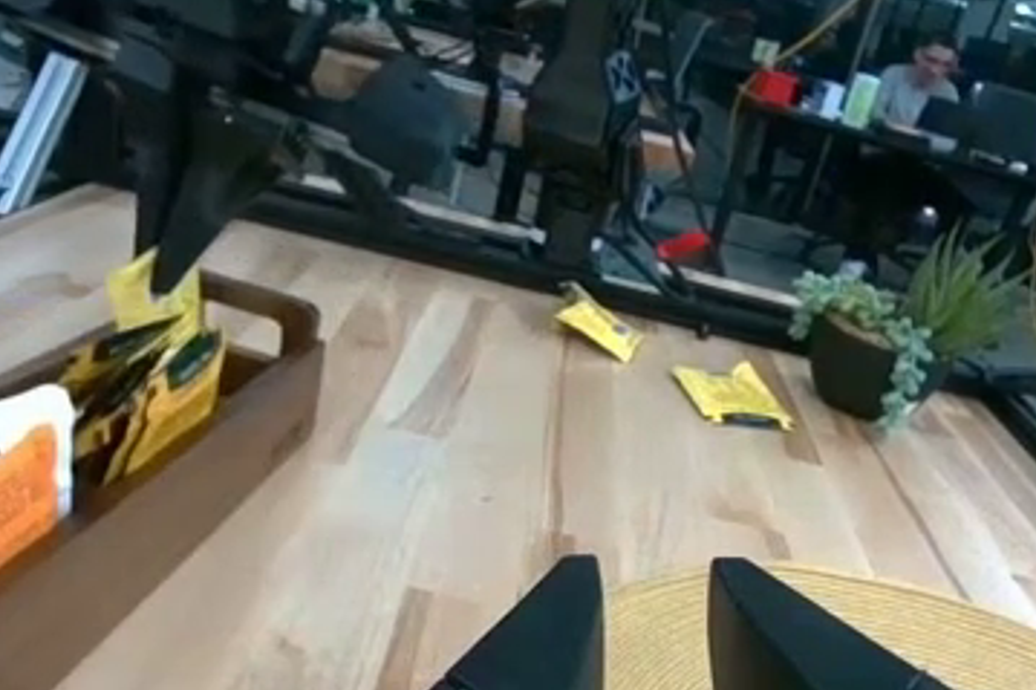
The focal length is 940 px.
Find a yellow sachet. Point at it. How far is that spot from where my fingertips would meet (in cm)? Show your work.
Where the fingertips would meet: pixel (672, 609), depth ≈ 10.9 cm
Yellow sachet: pixel (584, 319), depth ≈ 66.2 cm
Forward = object depth − fingertip depth = 66.2 − 10.9 = 55.3 cm
Right of the fingertips ≈ -0.9 cm
Down from the fingertips ≈ -11.0 cm
Distance = √(forward² + right² + down²) = √(55.3² + (-0.9)² + (-11.0)²) = 56.4 cm
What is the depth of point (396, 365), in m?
0.55
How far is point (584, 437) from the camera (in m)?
0.53
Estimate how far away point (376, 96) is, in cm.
35.1
